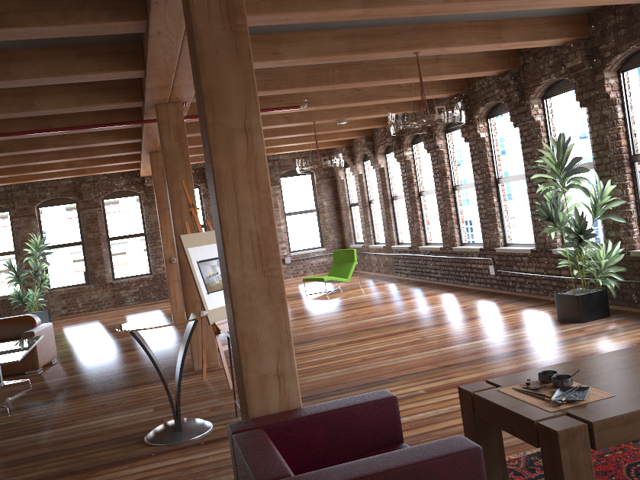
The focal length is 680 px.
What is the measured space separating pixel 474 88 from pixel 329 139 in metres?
4.70

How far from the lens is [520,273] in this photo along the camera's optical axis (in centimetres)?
969

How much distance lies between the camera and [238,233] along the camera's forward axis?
11.5 ft

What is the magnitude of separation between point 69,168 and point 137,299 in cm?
453

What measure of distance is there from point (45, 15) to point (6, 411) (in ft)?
14.4

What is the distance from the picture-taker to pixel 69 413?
21.9 feet

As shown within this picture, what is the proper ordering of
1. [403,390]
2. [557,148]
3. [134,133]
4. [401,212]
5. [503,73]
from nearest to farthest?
[403,390] → [557,148] → [503,73] → [134,133] → [401,212]

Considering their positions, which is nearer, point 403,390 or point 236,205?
point 236,205

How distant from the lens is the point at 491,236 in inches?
409

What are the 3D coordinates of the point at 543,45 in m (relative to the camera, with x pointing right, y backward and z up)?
(2.54, -7.57, 2.21)

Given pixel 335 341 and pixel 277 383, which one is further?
pixel 335 341

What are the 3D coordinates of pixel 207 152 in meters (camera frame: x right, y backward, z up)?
(-0.60, -3.57, 0.47)

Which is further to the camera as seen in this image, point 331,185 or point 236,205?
point 331,185

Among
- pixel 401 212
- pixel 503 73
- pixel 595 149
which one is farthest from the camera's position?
pixel 401 212

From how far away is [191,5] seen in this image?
11.3 ft

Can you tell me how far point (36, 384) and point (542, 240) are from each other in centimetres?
675

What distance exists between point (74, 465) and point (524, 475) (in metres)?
3.24

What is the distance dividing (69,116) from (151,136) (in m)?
1.42

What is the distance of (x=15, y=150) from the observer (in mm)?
10005

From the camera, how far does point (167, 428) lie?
17.5 feet

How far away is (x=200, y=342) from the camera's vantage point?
7802 millimetres

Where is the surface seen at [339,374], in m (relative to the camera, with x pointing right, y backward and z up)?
(0.19, -6.64, -1.31)

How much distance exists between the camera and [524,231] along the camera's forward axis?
385 inches
